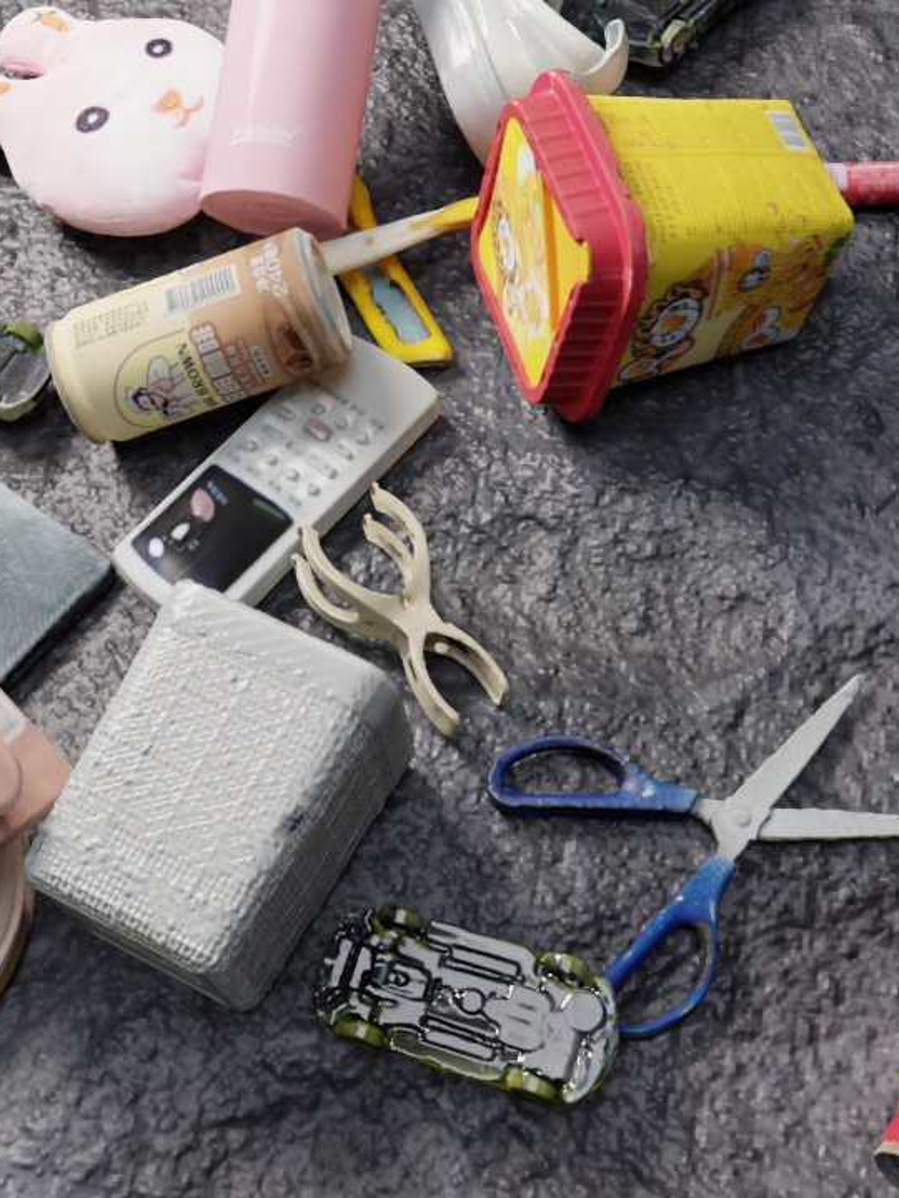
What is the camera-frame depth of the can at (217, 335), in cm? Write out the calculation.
Edges: (56, 389), (335, 287)
Actual span across the line of sight ≈ 12.3 cm
Span in the image = √((335 − 56)² + (389 − 287)²) = 297 px
Focal length ≈ 1530 px
Distance from the camera = focal length × actual span / span in the image = 1530 × 12.3 / 297 = 63.4 cm
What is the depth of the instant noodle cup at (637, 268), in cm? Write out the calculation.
Edges: (468, 244), (847, 241)
Actual span across the line of sight ≈ 15.6 cm
Span in the image = √((847 − 468)² + (244 − 241)²) = 379 px
Distance from the camera = focal length × actual span / span in the image = 1530 × 15.6 / 379 = 63.0 cm
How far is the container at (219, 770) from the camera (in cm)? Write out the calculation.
Edges: (315, 636), (137, 959)
Actual span across the line of sight ≈ 12.9 cm
Span in the image = √((315 − 137)² + (959 − 636)²) = 369 px
Distance from the camera = focal length × actual span / span in the image = 1530 × 12.9 / 369 = 53.5 cm
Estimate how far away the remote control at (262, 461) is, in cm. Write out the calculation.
Edges: (153, 604), (398, 360)
Actual span across the line of sight ≈ 14.3 cm
Span in the image = √((398 − 153)² + (604 − 360)²) = 346 px
Distance from the camera = focal length × actual span / span in the image = 1530 × 14.3 / 346 = 63.2 cm
